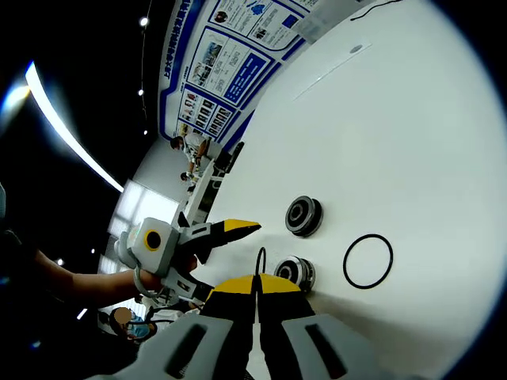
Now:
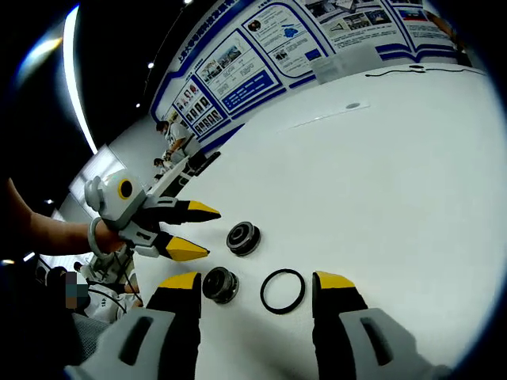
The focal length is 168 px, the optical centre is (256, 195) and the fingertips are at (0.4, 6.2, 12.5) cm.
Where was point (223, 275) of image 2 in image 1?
[295, 264]
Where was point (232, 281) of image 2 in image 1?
[306, 268]
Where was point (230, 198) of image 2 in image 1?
[273, 183]
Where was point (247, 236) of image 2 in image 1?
[309, 213]
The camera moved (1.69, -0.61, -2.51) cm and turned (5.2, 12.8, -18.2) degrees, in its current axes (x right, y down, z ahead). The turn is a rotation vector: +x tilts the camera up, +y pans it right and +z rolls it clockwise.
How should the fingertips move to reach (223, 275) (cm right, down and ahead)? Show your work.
In image 1: (295, 264)
Lens distortion: too large to triangulate
Depth: about 16.4 cm
Right of the camera: about -3.5 cm
Down from the camera: about 8.5 cm
Offset = (right, down, depth) - fingertips = (-3.5, 8.5, 16.4) - (0.4, 6.2, 12.5) = (-3.9, 2.3, 3.9) cm
If I closed now, would that point be between the fingertips? no
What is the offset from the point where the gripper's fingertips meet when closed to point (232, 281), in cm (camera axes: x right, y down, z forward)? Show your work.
In image 1: (306, 268)
Lens distortion: too large to triangulate
Depth: about 16.2 cm
Right of the camera: about -2.6 cm
Down from the camera: about 9.2 cm
Offset = (right, down, depth) - fingertips = (-2.6, 9.2, 16.2) - (0.4, 6.2, 12.5) = (-3.0, 3.0, 3.7) cm
If I closed now, would that point be between the fingertips? no
